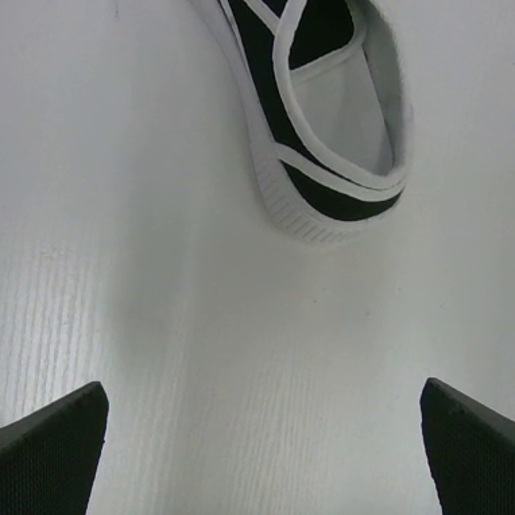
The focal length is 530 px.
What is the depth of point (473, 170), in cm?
33.5
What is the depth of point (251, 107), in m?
0.268
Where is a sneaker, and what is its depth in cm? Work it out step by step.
Position in the image: (316, 66)
Edge pixels: (249, 127), (401, 71)
Span in the image = √((401 − 249)² + (127 − 71)²) = 162 px
Actual span ≈ 7.8 cm
Distance = focal length × actual span / span in the image = 530 × 7.8 / 162 = 25.5 cm
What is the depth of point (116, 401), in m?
0.295
